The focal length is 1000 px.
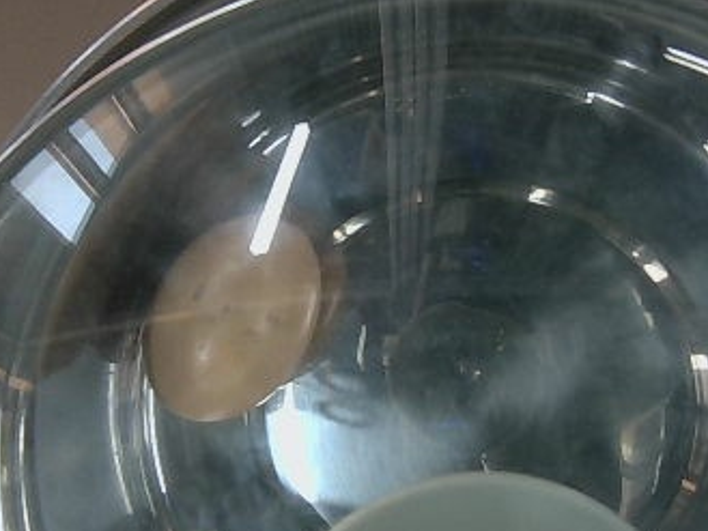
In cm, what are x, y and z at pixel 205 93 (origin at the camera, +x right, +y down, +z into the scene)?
(-3.0, -3.5, 20.9)

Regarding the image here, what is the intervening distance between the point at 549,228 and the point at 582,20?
79mm

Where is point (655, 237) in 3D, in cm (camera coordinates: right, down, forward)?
(8.0, -0.7, 26.2)

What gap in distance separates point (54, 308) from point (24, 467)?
3.7 centimetres

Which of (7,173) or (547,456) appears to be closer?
(7,173)

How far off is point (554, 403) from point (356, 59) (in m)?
0.123

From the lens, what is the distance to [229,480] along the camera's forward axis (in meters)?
0.275

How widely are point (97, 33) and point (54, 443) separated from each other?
0.153 m

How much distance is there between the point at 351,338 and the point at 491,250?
4.6cm

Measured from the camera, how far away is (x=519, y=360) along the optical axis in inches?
11.29

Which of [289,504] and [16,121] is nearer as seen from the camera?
[289,504]

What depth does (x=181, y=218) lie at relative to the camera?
0.238 metres

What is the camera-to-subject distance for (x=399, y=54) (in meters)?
0.218

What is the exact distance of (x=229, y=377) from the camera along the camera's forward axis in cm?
26.5

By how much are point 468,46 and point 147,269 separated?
9.1 cm

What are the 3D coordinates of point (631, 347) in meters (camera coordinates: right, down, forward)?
(0.078, 0.023, 0.278)

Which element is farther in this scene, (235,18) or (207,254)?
(207,254)

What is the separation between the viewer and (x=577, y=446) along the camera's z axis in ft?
0.937

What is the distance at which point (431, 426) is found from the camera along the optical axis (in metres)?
0.288

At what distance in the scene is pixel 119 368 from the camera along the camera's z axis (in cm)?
24.5

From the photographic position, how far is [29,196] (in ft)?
0.661

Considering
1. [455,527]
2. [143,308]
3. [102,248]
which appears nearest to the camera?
[455,527]

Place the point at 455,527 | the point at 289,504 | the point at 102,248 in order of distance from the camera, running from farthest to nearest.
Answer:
the point at 289,504 → the point at 102,248 → the point at 455,527
